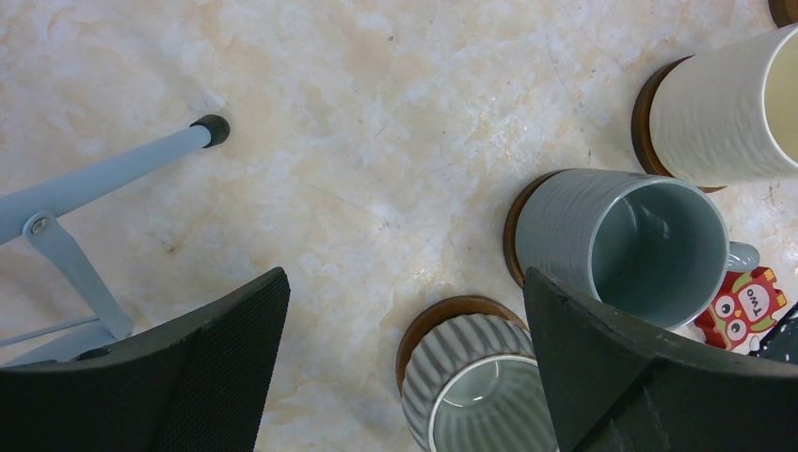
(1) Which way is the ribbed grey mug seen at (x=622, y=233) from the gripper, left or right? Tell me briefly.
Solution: Hmm, right.
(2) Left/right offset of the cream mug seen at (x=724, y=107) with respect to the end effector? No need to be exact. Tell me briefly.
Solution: Estimate: 198 mm to the right.
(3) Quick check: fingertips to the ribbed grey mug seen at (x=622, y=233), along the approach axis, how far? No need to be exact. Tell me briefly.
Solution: Something like 115 mm.
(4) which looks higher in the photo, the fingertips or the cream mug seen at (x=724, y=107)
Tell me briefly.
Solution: The cream mug seen at (x=724, y=107) is higher in the photo.
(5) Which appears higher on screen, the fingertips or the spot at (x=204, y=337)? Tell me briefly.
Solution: In the camera image, the fingertips appear higher than the spot at (x=204, y=337).
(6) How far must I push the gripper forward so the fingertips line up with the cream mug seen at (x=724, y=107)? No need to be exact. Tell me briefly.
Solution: Approx. 137 mm.
